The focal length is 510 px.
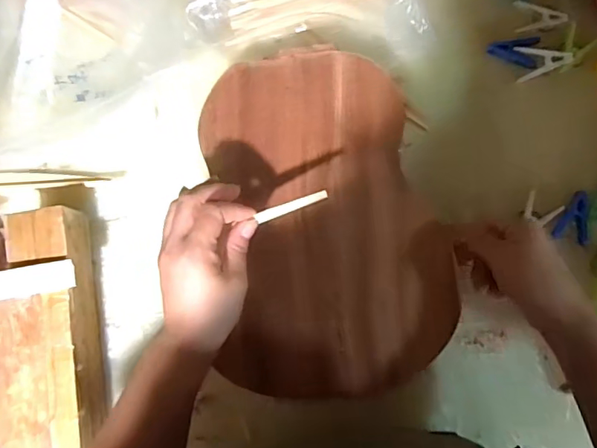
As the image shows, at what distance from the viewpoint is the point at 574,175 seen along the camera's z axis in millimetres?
528

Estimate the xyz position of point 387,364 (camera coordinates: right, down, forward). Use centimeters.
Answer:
(7.9, 12.4, 45.8)

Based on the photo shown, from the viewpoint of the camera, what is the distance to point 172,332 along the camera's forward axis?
39.4 cm

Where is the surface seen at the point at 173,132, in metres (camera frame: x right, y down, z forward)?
(-0.140, -0.102, 0.573)

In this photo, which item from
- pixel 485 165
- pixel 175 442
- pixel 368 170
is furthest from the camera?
pixel 485 165

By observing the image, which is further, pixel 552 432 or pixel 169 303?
pixel 552 432

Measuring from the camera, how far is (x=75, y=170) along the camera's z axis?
57.2 cm

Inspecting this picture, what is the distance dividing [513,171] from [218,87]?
312 millimetres

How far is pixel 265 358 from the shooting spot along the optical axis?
47.7 cm

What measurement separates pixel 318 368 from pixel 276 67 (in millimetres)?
293

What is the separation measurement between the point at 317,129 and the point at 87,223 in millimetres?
271

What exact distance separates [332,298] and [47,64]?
36.7 centimetres

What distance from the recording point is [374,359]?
0.462m

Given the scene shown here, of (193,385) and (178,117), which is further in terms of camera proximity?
(178,117)

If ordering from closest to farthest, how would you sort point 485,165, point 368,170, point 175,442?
1. point 175,442
2. point 368,170
3. point 485,165

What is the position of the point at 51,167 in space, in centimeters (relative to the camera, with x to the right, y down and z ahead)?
(-27.7, -6.4, 57.0)

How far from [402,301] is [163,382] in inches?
8.60

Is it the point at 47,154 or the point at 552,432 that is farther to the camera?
the point at 47,154

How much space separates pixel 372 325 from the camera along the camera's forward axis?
46.8 centimetres

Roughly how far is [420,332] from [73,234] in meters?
0.354

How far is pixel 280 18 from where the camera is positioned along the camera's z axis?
1.845 ft

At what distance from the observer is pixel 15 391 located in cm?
53.2

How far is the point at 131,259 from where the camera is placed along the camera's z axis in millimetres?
563
